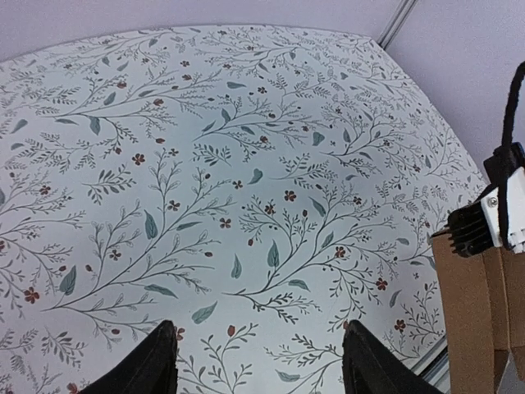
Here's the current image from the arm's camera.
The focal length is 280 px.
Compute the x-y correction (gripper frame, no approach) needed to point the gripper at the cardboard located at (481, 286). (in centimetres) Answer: Move the gripper 19.0cm to the right and 6.1cm down.
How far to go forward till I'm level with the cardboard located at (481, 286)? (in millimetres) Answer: 67mm more.
